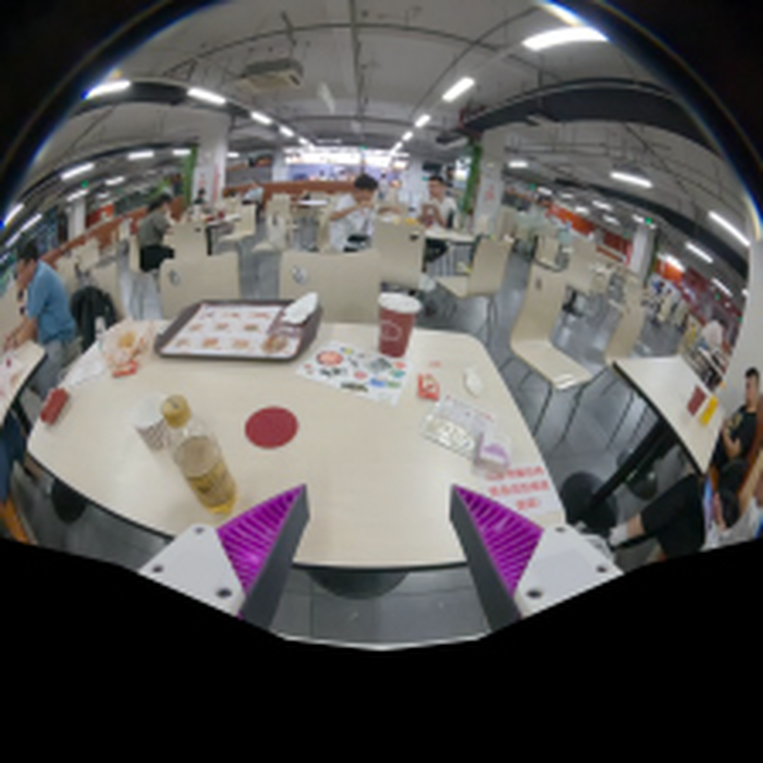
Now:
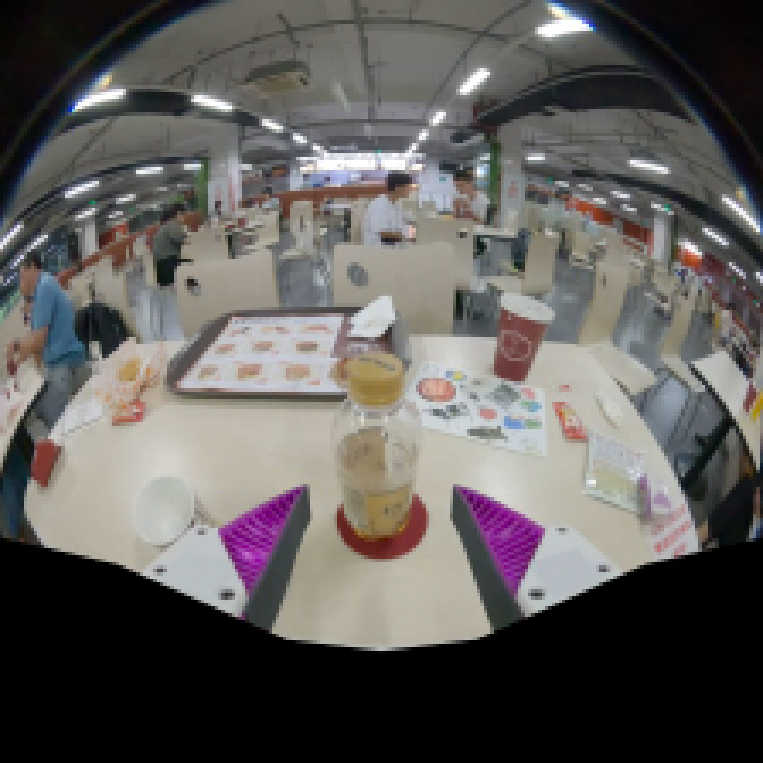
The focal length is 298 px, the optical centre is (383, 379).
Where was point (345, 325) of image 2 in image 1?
[281, 313]
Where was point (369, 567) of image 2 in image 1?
[257, 451]
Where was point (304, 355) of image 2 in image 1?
[247, 333]
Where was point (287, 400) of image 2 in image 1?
[231, 361]
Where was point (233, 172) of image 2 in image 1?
[219, 161]
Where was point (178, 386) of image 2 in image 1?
[162, 351]
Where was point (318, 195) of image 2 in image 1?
[298, 189]
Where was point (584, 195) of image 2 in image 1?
[565, 203]
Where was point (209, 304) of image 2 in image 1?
[185, 293]
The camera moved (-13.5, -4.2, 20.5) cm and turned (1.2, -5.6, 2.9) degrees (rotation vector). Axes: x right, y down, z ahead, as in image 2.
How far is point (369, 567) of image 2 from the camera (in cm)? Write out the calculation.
In image 1: (257, 451)
Lens distortion: too large to triangulate
Estimated depth ≈ 23.2 cm
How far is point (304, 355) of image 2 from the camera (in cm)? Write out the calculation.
In image 1: (247, 333)
Lens distortion: too large to triangulate
Estimated depth ≈ 49.8 cm
